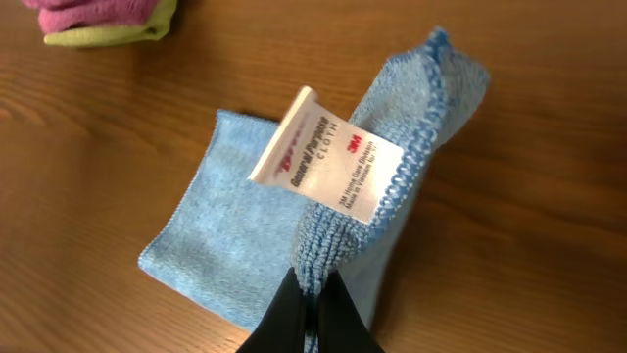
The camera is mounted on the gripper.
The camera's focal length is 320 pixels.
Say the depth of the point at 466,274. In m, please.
0.191m from the camera.
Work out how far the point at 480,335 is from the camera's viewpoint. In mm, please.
Approximately 179mm.
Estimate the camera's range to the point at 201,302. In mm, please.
The point at 201,302 sits about 211mm away.
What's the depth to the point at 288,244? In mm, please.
Maybe 216mm.
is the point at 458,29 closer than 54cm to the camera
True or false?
true
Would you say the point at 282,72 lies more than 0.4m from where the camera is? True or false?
false
